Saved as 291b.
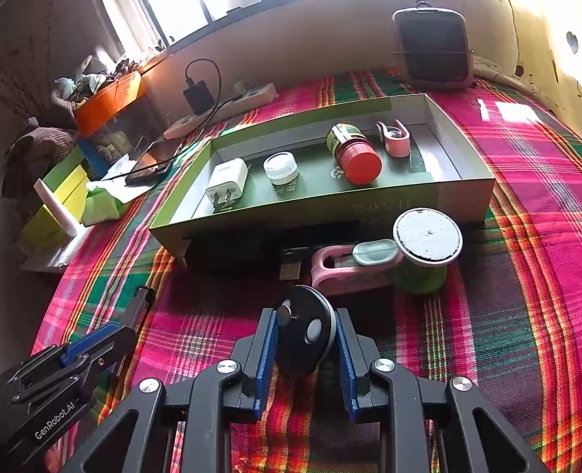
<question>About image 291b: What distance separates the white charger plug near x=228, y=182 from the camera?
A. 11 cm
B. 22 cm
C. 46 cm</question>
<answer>B.</answer>
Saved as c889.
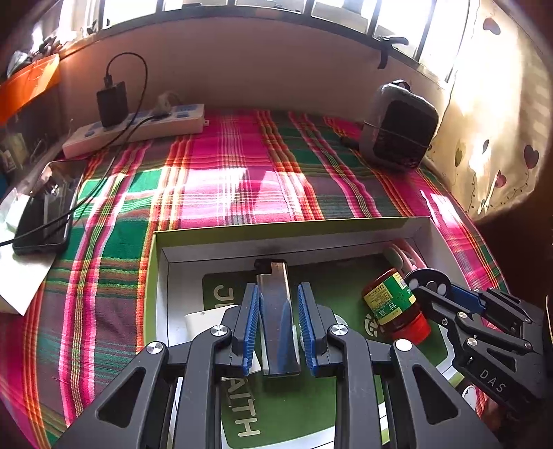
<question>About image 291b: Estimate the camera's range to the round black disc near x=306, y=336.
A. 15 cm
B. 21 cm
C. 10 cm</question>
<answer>C.</answer>
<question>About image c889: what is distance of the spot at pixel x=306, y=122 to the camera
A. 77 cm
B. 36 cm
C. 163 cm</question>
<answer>B.</answer>
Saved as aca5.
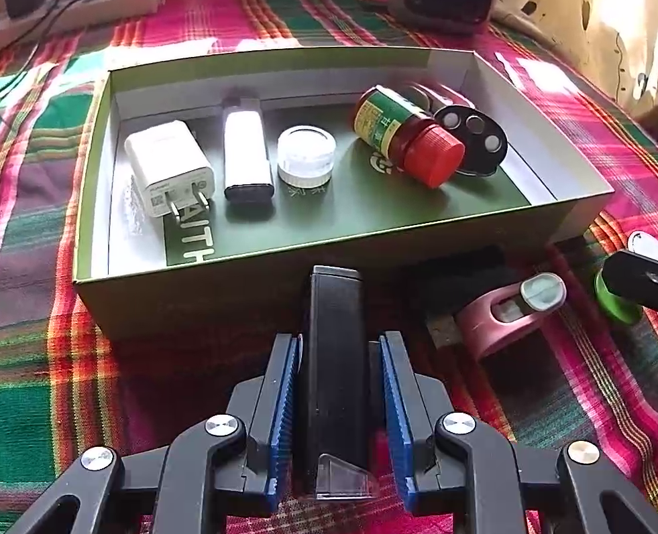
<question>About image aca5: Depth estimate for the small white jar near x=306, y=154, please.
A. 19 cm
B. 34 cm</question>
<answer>A.</answer>
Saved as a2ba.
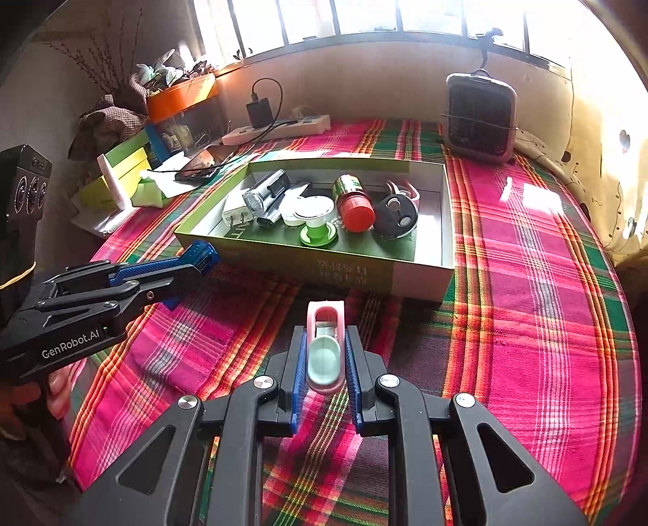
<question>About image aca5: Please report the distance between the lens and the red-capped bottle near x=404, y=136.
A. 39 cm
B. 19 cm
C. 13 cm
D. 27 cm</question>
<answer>B.</answer>
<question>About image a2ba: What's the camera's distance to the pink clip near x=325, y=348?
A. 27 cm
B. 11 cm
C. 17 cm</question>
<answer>B.</answer>
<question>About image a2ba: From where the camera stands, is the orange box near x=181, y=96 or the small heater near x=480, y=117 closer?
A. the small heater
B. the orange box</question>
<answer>A.</answer>
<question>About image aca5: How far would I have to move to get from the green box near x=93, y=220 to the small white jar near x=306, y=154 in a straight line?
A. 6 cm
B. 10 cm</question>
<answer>B.</answer>
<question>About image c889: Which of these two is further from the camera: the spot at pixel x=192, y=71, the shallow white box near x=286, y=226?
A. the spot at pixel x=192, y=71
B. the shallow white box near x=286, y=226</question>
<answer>A.</answer>
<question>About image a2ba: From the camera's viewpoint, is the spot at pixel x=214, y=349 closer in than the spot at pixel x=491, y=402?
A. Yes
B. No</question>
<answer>B.</answer>
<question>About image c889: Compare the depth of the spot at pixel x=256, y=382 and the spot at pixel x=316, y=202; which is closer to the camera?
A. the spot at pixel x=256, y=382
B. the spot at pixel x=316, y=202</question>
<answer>A.</answer>
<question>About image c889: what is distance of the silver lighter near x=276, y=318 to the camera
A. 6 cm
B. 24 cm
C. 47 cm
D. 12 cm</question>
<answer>D.</answer>
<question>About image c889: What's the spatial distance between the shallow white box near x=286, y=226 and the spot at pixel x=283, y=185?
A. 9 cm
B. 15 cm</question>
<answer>A.</answer>
